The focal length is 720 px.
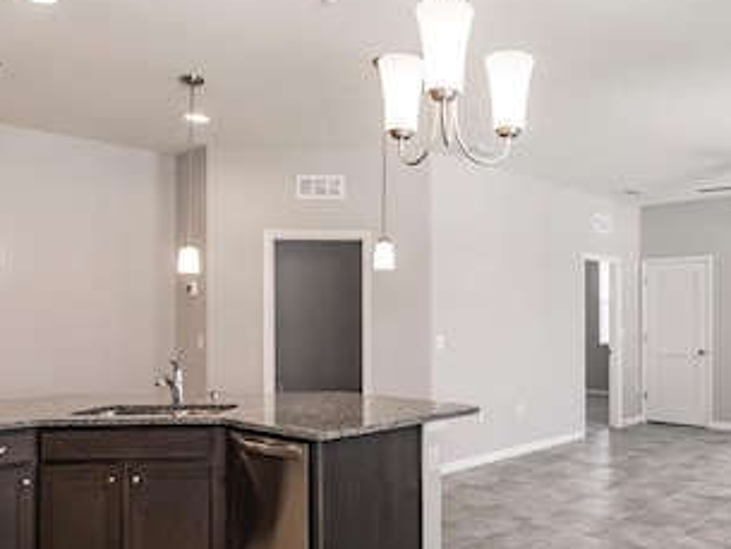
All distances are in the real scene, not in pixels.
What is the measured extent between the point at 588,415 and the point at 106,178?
6.40 meters

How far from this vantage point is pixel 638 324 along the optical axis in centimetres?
849

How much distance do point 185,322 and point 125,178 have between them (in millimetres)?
1278

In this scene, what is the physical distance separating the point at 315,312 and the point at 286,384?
857 mm

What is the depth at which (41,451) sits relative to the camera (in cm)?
372

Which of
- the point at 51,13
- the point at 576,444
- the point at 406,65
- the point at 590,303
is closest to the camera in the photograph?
the point at 406,65

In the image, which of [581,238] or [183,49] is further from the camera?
[581,238]

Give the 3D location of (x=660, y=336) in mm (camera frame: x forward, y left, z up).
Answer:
(8406, -3683, -775)

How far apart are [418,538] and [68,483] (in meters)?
1.70

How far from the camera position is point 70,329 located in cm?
616

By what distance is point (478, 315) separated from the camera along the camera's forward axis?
6372 millimetres

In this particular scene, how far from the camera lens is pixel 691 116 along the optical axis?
15.7 ft

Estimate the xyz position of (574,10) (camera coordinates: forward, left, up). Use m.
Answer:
(3.26, -0.97, 1.21)

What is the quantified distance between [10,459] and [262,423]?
123 cm

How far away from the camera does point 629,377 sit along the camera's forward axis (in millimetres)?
8385

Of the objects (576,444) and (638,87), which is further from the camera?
(576,444)

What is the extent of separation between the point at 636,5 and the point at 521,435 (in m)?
4.54

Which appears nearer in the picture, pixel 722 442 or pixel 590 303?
pixel 722 442

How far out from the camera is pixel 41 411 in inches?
154

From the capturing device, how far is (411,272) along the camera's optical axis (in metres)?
6.00

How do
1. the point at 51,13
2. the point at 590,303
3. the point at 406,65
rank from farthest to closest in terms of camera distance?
the point at 590,303 → the point at 51,13 → the point at 406,65

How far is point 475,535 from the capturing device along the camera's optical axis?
433cm

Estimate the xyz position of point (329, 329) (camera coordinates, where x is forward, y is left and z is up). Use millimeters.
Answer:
(8200, 349, -635)
